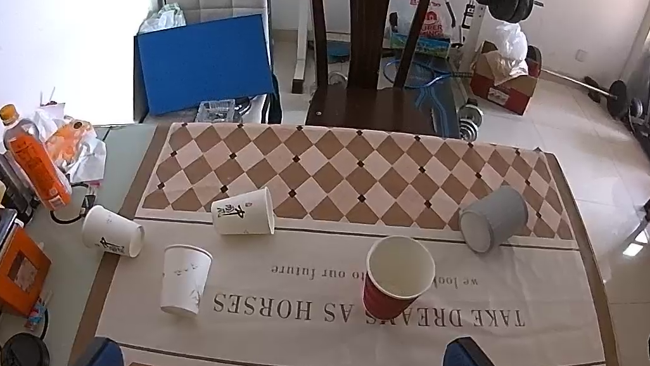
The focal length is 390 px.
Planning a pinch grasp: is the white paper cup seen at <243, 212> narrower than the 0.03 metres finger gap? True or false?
false
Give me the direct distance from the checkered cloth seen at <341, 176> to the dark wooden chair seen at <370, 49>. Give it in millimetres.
approx. 816 millimetres
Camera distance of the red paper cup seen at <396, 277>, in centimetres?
approx. 51.0 centimetres
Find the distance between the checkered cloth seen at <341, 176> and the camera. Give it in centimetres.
approx. 69.7 centimetres
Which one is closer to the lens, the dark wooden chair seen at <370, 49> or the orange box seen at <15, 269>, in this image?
the orange box
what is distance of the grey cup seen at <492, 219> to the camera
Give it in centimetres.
approx. 54.0 centimetres
